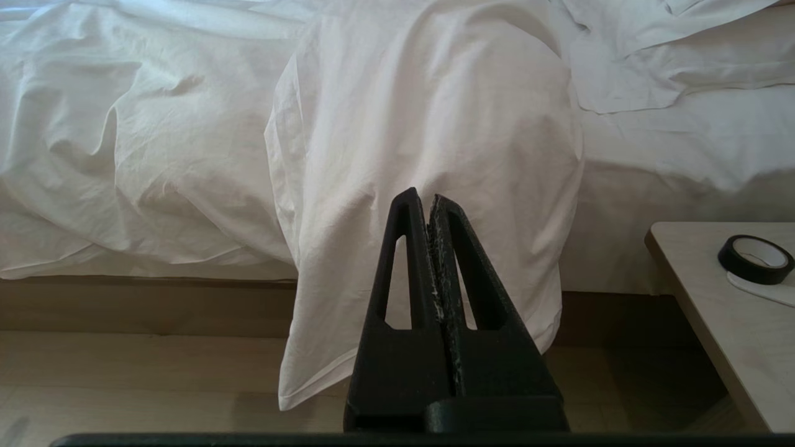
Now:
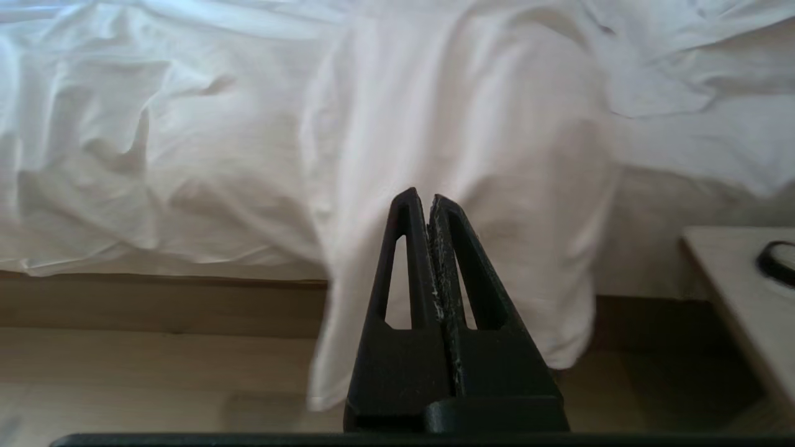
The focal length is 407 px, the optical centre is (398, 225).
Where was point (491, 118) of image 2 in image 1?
[450, 116]
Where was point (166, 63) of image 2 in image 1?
[136, 64]
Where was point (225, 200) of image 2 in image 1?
[193, 201]
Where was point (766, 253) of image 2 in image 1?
[728, 247]
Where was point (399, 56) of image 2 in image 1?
[361, 55]
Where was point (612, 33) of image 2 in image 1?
[587, 30]
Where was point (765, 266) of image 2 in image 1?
[725, 260]
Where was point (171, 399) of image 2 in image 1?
[154, 400]
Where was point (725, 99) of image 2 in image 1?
[693, 95]
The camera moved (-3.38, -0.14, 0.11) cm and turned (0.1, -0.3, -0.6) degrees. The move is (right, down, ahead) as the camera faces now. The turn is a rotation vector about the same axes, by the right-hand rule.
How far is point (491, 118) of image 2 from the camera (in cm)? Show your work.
Same point in image 1: (450, 116)
Lens distortion: small
Corrected for the turn = (450, 116) rotated by (-0.1, 0.3, 0.6) degrees = (453, 117)
Parallax in x = 453 − 491 = -38 px
Pixels from centre = 453 − 398 = 55 px
Depth = (focal length × move right − pixels from centre × move ahead) ÷ parallax = (407 × (-3.38) − 55 × 0.11) ÷ (-38) = (-1375.66 − 6.05) ÷ (-38) = -1381.71 ÷ (-38) = 36.4 cm
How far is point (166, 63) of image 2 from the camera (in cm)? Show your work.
Same point in image 1: (136, 64)
Lens distortion: small
Corrected for the turn = (136, 64) rotated by (-0.1, 0.3, 0.6) degrees = (141, 63)
Parallax in x = 141 − 166 = -25 px
Pixels from centre = 141 − 398 = -257 px
Depth = (focal length × move right − pixels from centre × move ahead) ÷ parallax = (407 × (-3.38) − (-257) × 0.11) ÷ (-25) = (-1375.66 − (-28.27)) ÷ (-25) = -1347.39 ÷ (-25) = 53.9 cm
